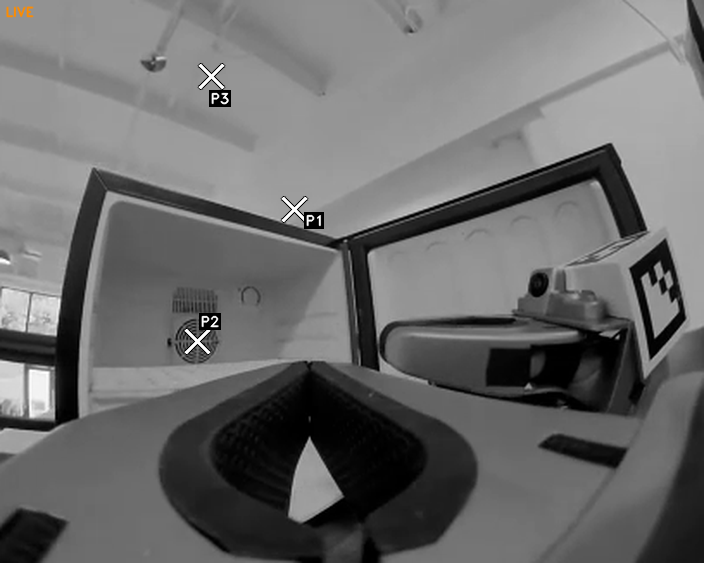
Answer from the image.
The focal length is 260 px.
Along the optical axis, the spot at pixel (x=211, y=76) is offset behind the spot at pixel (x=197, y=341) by 1852 millimeters.
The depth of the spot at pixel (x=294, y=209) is 3382 millimeters.
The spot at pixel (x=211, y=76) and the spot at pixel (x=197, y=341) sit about 3522 millimeters from each other.
